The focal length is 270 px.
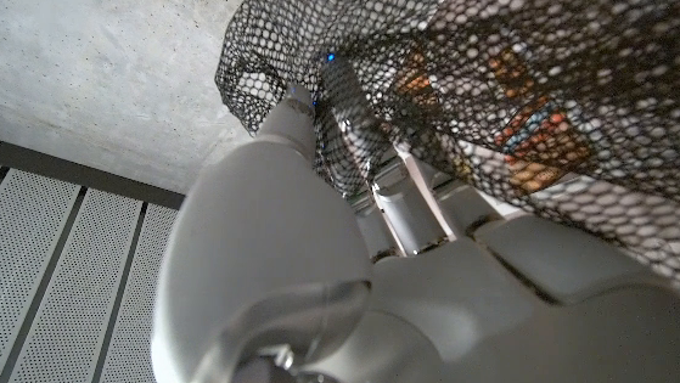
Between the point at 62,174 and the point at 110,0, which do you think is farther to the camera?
the point at 62,174

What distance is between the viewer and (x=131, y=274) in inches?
39.99

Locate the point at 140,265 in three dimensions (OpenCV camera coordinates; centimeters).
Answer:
(-77.4, 26.5, 104.5)

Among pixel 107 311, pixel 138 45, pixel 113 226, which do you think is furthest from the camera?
pixel 113 226

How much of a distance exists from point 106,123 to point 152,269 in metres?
0.526

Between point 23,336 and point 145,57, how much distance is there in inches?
32.12

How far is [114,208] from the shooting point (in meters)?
1.054

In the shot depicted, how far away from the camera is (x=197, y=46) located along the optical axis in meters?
0.718

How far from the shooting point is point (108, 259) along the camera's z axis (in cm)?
98.1

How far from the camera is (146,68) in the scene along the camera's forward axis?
0.745m

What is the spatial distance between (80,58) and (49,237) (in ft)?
1.875

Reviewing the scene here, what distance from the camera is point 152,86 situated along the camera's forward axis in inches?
31.25

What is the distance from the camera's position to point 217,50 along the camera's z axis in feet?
2.407

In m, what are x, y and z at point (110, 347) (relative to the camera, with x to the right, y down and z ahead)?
(-0.768, 0.478, 0.899)

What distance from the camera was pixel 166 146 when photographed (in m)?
0.996

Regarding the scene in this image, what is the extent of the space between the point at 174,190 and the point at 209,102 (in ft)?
1.834

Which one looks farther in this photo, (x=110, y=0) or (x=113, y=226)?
(x=113, y=226)

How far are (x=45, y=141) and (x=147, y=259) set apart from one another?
0.489 meters

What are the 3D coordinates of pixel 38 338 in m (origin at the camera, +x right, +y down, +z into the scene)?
(-0.891, 0.400, 0.794)

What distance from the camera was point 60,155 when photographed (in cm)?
95.8

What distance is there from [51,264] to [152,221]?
320 millimetres

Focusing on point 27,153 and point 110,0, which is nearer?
point 110,0

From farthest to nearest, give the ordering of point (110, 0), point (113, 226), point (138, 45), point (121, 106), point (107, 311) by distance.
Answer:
point (113, 226) → point (107, 311) → point (121, 106) → point (138, 45) → point (110, 0)
